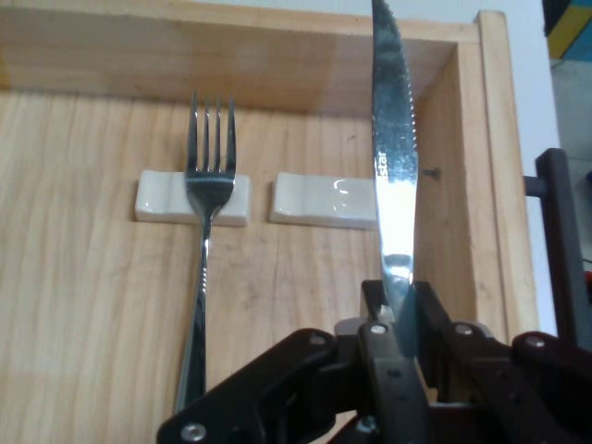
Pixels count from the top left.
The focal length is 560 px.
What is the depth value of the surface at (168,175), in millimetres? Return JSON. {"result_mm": 374}
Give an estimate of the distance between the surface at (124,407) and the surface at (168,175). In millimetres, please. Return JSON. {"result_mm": 148}
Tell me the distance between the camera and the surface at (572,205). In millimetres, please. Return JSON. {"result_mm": 424}
